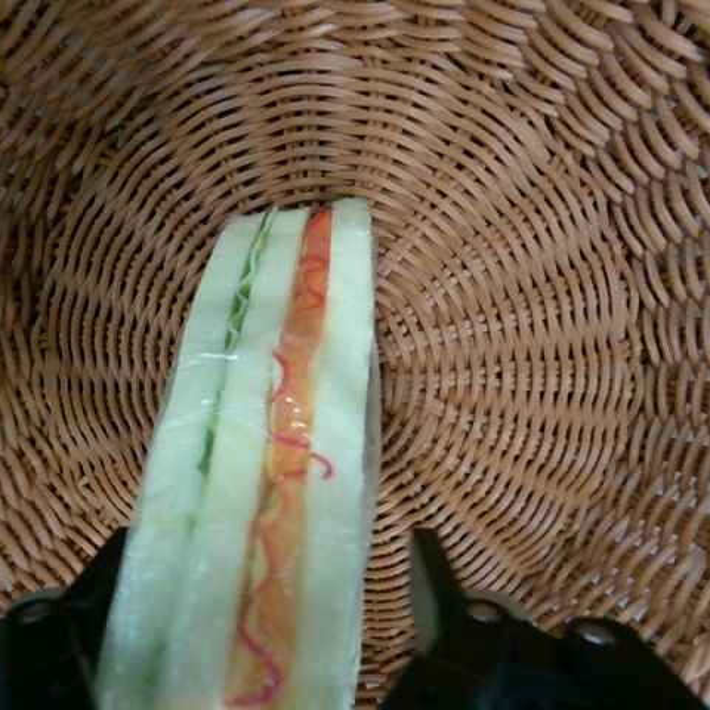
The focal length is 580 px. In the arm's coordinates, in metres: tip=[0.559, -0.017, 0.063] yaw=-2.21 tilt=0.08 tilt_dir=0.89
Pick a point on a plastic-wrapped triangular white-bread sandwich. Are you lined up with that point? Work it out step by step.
Plastic-wrapped triangular white-bread sandwich: pixel (266, 488)
Where the gripper would land: (280, 546)
Offset right in the image ≈ 0.003 m
Offset up in the image ≈ 0.031 m
Image right, in the arm's axes = (cos(yaw), sin(yaw)) = (cos(-2.21), sin(-2.21)) = (-0.597, -0.803)
Image up, in the arm's axes = (-sin(yaw), cos(yaw)) = (0.803, -0.597)
Move = offset right · image right + offset up · image up = 0.003 · (-0.597, -0.803) + 0.031 · (0.803, -0.597) = (0.023, -0.021) m
New position = tip + move = (0.559, -0.017) + (0.023, -0.021) = (0.582, -0.038) m
Distance to move = √(0.023² + (-0.021)²) = 0.031 m
Lined up (within 0.02 m)? 0.031 ≥ 0.02, so no
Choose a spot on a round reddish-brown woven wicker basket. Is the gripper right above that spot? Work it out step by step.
Round reddish-brown woven wicker basket: pixel (586, 296)
Where the gripper would land: (280, 546)
Offset right in the image ≈ 0.097 m
Offset up in the image ≈ 0.069 m
Image right, in the arm's axes = (cos(yaw), sin(yaw)) = (cos(-2.21), sin(-2.21)) = (-0.597, -0.803)
Image up, in the arm's axes = (-sin(yaw), cos(yaw)) = (0.803, -0.597)
Move = offset right · image right + offset up · image up = 0.097 · (-0.597, -0.803) + 0.069 · (0.803, -0.597) = (-0.003, -0.119) m
New position = tip + move = (0.559, -0.017) + (-0.003, -0.119) = (0.556, -0.136) m
Distance to move = √((-0.003)² + (-0.119)²) = 0.119 m
Lined up (within 0.02 m)? 0.119 ≥ 0.02, so no
